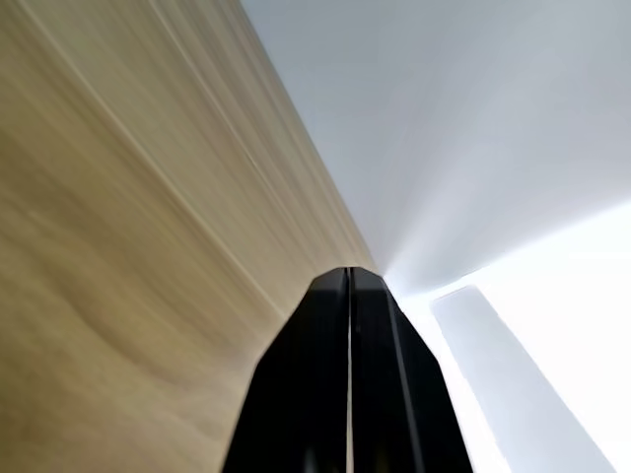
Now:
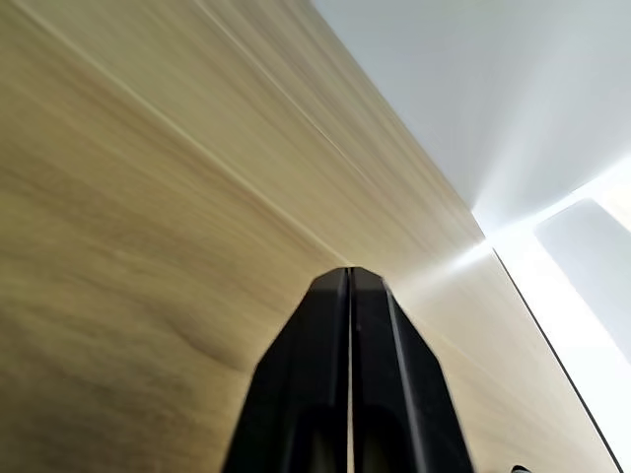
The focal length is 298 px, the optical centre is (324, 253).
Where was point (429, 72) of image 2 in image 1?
[354, 164]
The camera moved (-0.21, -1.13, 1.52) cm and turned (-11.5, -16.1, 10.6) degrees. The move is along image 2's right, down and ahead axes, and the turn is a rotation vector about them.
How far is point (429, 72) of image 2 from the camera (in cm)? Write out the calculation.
Same point in image 1: (354, 164)
Lens distortion: small
Corrected for the turn = (354, 164) rotated by (11.5, 16.1, -10.6) degrees = (424, 72)
Parallax in x = 424 − 429 = -5 px, too small to triangulate
Estimated depth ≈ 54.7 cm
